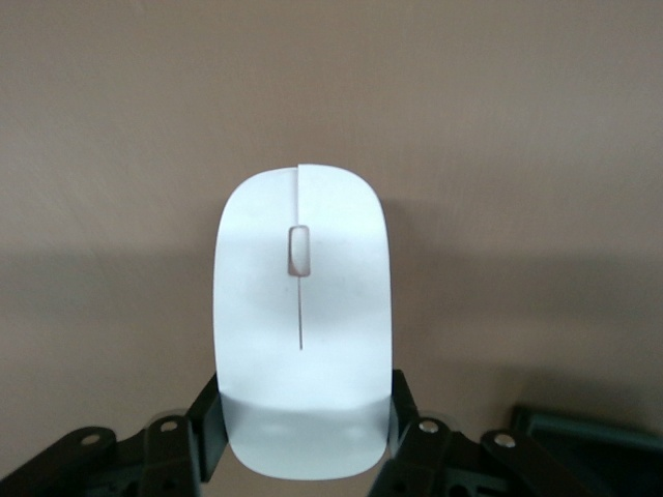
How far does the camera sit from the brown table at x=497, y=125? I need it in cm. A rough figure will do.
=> Its depth is about 19 centimeters.
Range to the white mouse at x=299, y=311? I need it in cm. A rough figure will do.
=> About 12 centimeters.
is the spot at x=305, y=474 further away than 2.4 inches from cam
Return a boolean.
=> True
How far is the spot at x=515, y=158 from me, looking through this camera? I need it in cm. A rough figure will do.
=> It's roughly 19 centimeters from the lens.
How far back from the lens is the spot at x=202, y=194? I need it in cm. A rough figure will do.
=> Close to 18 centimeters.
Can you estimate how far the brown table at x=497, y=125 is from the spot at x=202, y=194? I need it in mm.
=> Estimated: 140 millimeters.
